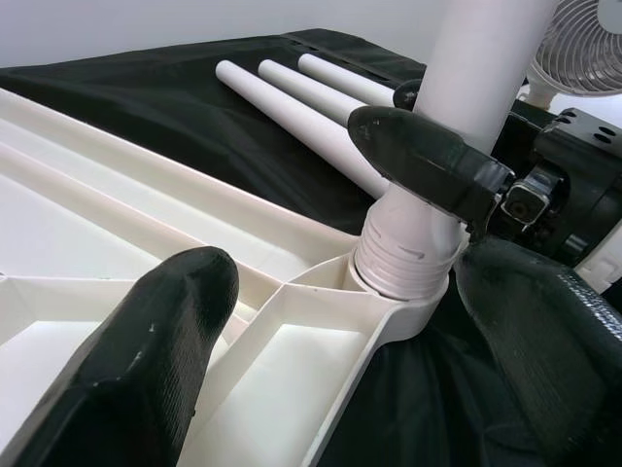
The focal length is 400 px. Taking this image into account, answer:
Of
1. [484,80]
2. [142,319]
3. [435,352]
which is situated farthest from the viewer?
[435,352]

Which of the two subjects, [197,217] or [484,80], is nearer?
[484,80]

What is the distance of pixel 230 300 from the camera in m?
0.096

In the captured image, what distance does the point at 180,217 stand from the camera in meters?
0.263

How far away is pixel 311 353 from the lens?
0.610ft

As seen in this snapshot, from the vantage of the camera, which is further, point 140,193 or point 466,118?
point 140,193

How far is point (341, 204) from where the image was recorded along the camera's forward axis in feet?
1.021

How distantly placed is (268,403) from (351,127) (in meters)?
0.124

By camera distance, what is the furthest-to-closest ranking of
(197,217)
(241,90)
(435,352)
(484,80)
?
(241,90) > (197,217) > (435,352) > (484,80)

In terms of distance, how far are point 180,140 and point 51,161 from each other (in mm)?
104

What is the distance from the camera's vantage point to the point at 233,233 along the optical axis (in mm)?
258

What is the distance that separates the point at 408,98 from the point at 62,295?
0.197m

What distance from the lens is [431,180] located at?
0.501 ft

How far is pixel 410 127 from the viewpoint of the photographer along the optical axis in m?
0.154

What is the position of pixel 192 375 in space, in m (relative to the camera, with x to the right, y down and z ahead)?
(-0.023, 0.027, 0.075)

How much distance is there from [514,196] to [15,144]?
359mm

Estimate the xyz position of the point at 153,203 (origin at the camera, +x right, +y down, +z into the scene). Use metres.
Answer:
(-0.112, -0.020, 0.272)

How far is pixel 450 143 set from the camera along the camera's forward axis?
0.147 m

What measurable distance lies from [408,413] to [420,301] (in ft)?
0.175

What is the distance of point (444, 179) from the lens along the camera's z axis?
5.82 inches

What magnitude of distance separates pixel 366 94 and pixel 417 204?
0.307 metres

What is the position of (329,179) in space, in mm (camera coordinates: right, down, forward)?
(13, -47, 343)
